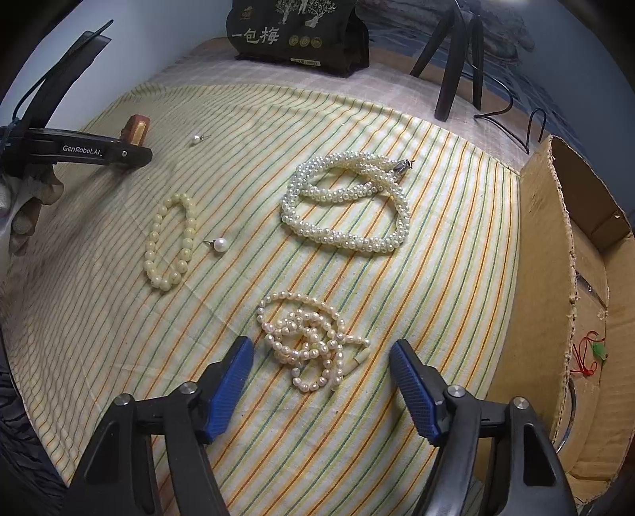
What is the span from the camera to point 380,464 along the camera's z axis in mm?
93

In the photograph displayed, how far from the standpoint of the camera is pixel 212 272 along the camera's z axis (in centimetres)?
13.1

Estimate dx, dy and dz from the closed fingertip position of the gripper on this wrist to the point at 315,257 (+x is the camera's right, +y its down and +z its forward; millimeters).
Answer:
(-3, -46, 4)

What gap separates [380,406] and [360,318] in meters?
0.046

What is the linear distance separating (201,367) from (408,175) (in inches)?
7.15

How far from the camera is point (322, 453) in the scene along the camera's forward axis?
0.316 feet

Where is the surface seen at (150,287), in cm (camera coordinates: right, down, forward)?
(-10.7, 0.7, 12.8)

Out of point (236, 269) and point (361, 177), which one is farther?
point (361, 177)

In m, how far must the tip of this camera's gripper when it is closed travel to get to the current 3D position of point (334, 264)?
0.043

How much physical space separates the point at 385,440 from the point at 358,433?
0.048 ft

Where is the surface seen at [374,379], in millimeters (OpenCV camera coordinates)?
(27, 50, 110)

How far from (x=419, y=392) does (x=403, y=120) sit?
0.213 metres

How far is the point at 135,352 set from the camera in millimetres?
113

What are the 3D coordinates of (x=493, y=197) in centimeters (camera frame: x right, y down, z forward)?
(14.0, -6.3, 15.3)

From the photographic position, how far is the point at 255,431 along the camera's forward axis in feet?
0.330

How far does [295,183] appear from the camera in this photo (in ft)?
0.477

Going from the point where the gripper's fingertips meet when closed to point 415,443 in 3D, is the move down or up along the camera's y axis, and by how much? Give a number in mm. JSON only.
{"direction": "down", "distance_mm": 49}

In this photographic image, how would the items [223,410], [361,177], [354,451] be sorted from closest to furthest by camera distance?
[223,410] < [354,451] < [361,177]

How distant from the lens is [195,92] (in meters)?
0.216

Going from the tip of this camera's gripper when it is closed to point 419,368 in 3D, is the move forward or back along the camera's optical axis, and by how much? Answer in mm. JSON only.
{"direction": "back", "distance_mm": 43}

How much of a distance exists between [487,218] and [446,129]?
11.6 centimetres

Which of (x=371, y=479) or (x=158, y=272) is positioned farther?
(x=158, y=272)

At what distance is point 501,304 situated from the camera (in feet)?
0.396

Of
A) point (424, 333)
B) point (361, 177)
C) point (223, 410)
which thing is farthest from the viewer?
point (361, 177)

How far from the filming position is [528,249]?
11.6cm

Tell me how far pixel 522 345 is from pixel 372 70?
1.177ft

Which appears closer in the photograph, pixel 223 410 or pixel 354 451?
pixel 223 410
